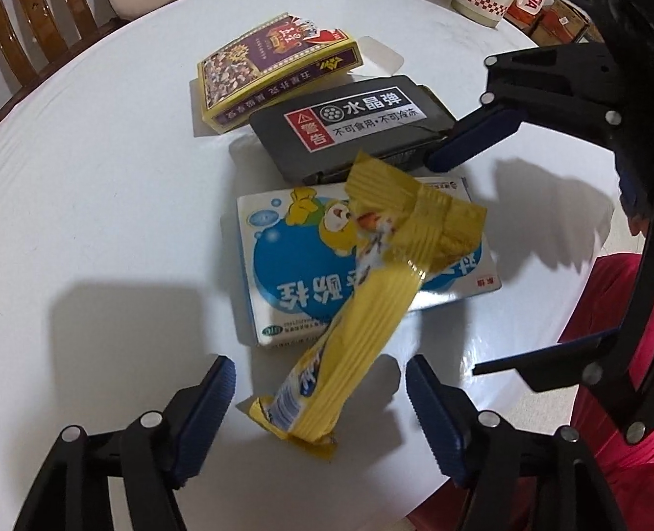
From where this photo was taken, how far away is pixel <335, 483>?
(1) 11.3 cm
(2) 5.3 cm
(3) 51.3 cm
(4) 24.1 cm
1
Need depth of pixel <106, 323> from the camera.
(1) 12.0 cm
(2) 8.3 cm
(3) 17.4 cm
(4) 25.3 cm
1
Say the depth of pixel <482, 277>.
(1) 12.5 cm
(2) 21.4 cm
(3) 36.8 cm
1
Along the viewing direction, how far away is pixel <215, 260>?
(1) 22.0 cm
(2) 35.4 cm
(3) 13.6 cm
3
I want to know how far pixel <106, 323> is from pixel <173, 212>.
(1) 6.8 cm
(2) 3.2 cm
1
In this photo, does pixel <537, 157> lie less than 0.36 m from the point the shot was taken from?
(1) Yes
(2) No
1
